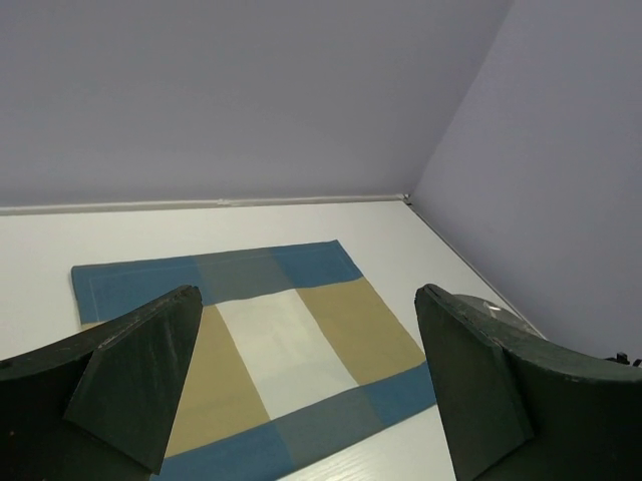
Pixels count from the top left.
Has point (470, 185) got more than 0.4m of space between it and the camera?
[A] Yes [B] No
[A]
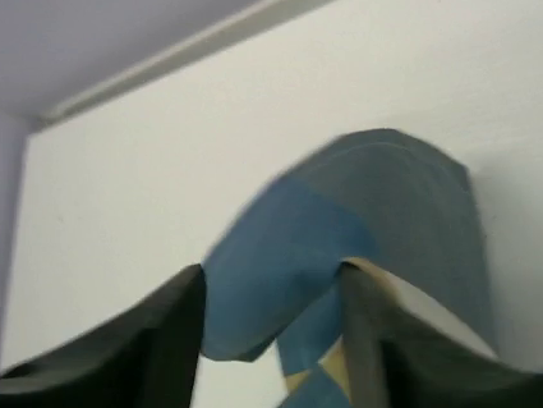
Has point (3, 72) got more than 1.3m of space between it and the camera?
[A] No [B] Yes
[A]
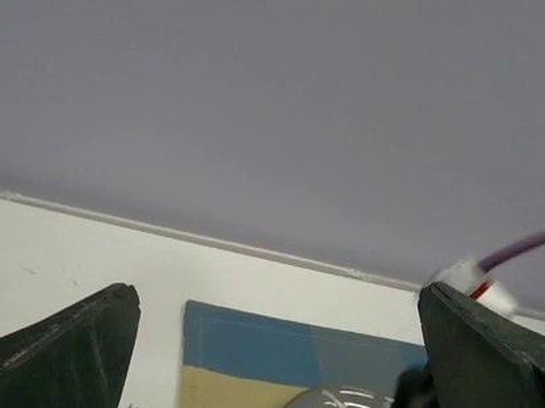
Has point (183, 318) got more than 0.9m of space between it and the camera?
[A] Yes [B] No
[B]
